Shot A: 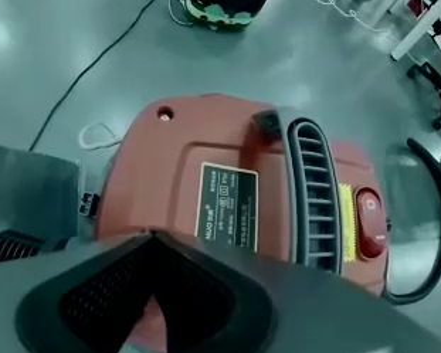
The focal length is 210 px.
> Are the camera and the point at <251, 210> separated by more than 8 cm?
yes
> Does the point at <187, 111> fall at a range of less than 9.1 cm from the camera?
no
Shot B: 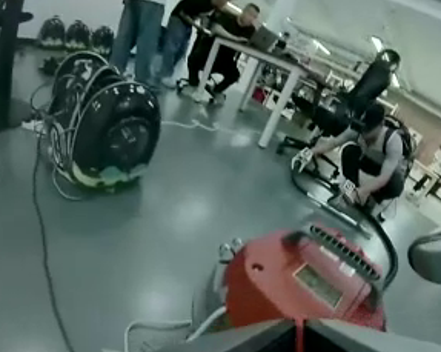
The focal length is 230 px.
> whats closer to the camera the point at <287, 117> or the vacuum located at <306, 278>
the vacuum located at <306, 278>
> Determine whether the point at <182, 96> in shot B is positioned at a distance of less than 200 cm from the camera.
no
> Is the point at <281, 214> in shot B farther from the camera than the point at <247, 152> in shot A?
yes
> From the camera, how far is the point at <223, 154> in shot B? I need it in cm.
156.9 cm
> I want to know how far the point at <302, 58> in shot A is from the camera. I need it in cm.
87.2 cm
